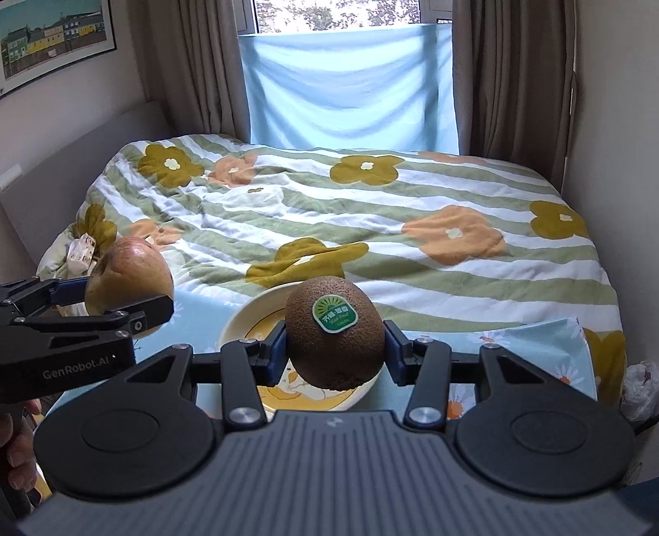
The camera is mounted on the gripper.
Tell me if pixel (163, 425) is beyond 11 cm from the camera. Answer yes or no.

No.

Order pixel (436, 45) and pixel (490, 358) by distance to the camera: which is closest?

Pixel (490, 358).

ok so pixel (332, 67) and pixel (315, 200), which one is further away from the camera in this shot

Pixel (332, 67).

Give me the depth of pixel (416, 82). I need it in cm. Roughly is fine.

130 cm.

the camera and pixel (150, 123) less than 70 cm apart? Answer yes or no.

No.

